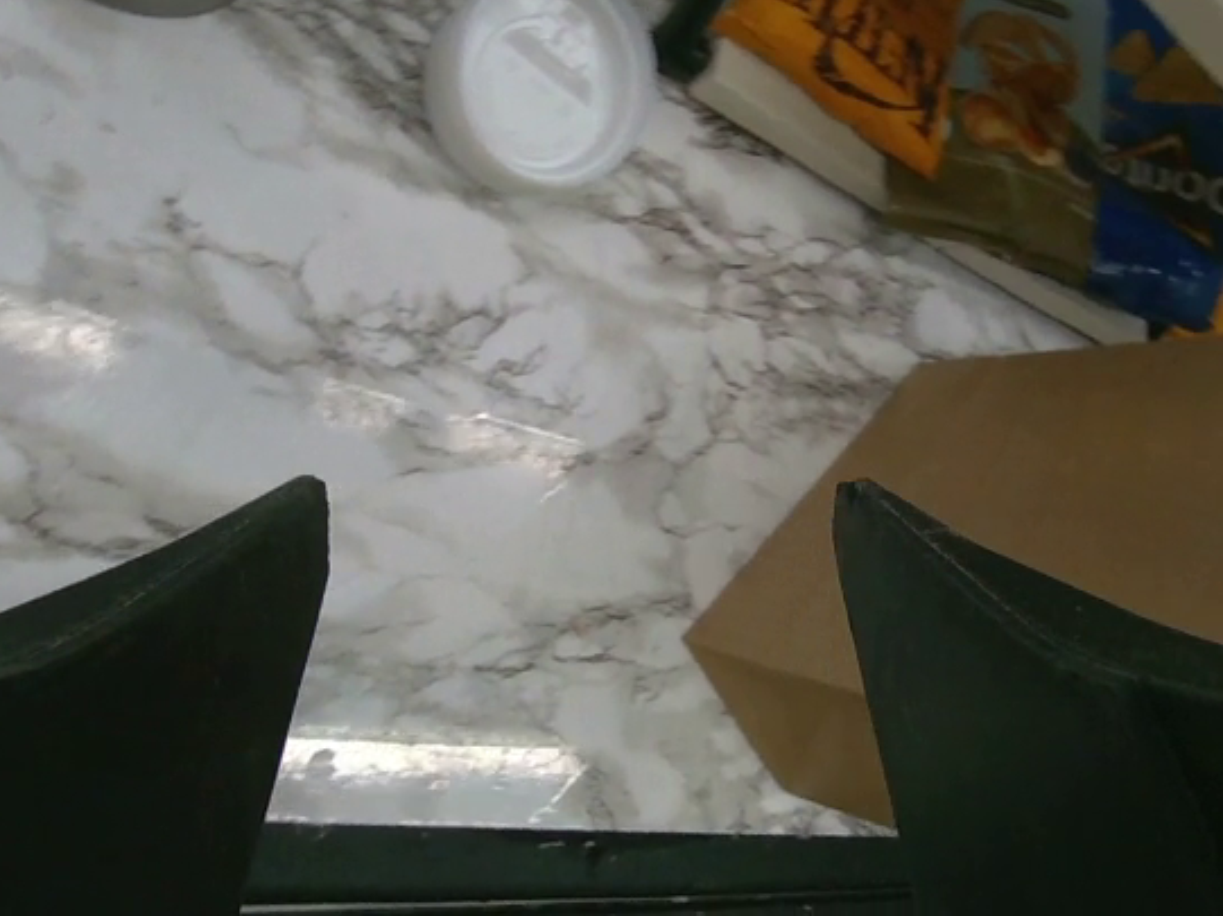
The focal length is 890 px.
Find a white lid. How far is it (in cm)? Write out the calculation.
Location: (539, 89)
Endpoints: (443, 147), (638, 17)
Size in pixels = sqrt((638 - 443)^2 + (147 - 17)^2) = 234 px
True size: about 10.3 cm
Distance = focal length * true size / size in pixels = 890 * 10.3 / 234 = 39.2 cm
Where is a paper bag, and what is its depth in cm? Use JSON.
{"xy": [1158, 476], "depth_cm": 37.9}
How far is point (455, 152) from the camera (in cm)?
39.0
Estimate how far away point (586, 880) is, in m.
0.423
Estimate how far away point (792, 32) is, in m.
0.460
